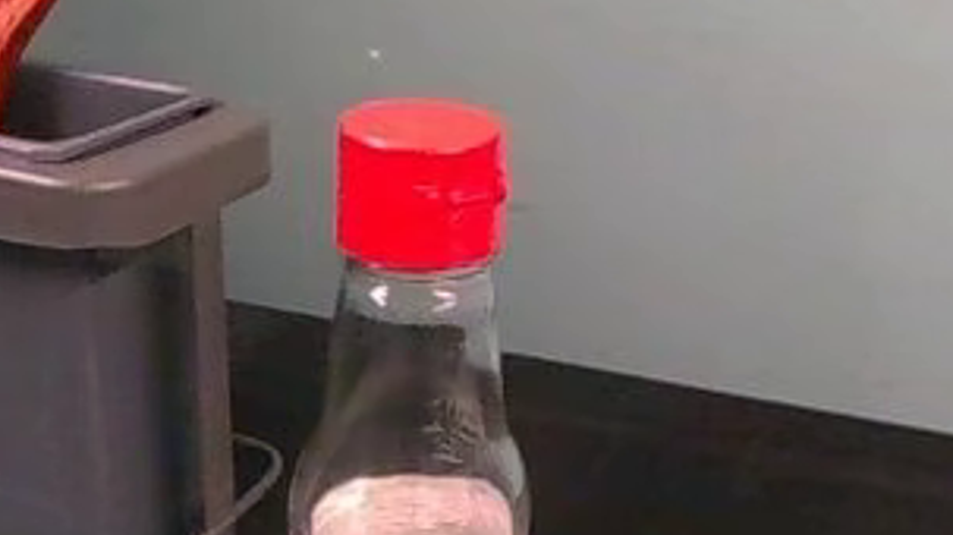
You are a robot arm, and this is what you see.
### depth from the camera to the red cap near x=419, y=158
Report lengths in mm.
202

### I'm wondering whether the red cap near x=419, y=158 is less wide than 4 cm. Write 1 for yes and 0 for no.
1

